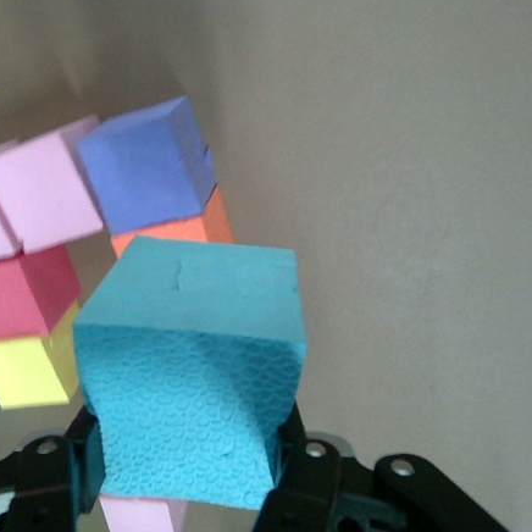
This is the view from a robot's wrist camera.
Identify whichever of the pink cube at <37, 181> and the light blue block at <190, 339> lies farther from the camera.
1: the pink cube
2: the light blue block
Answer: 1
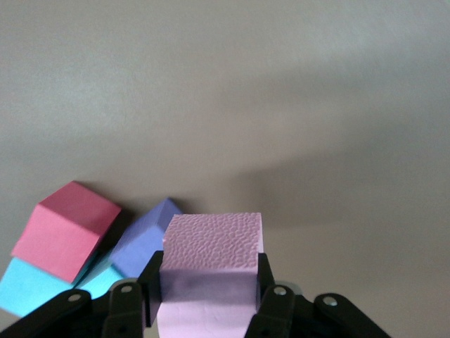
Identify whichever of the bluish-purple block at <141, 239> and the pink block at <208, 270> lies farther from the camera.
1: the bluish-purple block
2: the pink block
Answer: 1
